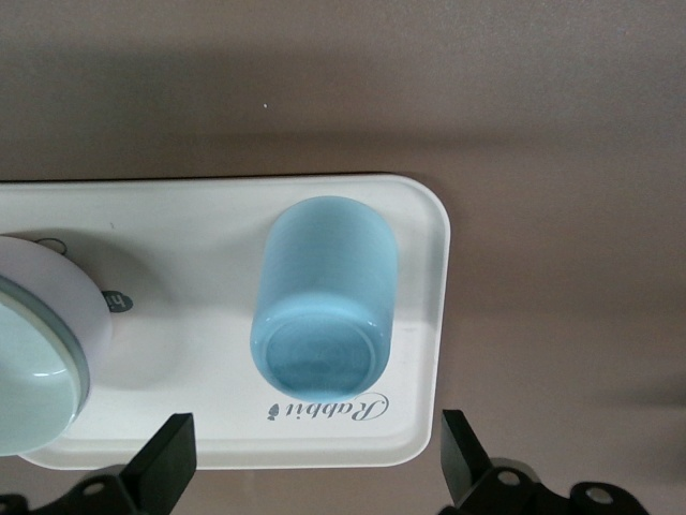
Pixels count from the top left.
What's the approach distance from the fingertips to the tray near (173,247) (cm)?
7.7 cm.
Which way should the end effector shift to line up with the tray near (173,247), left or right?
Left.
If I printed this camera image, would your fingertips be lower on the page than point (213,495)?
No.
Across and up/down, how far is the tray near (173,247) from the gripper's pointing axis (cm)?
8.8 cm left / 6.4 cm up.
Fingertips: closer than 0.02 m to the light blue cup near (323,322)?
No.
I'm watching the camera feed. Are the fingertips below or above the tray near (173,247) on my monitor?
Below.
